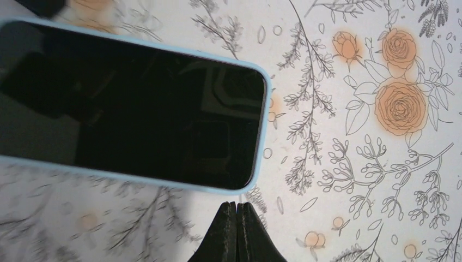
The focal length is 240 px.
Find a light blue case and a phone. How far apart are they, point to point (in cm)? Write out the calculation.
Light blue case: pixel (45, 165), depth ≈ 12.6 cm
Phone: pixel (129, 108), depth ≈ 13.2 cm
Difference in the image plane ≈ 5.3 cm
Depth difference = 13.2 - 12.6 = 0.6 cm
Straight-line distance = √(difference in the image plane² + depth difference²) = √(5.3² + 0.6²) = 5.3 cm
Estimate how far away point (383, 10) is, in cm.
16.2
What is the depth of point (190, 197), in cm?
13.9
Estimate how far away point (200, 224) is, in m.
0.139
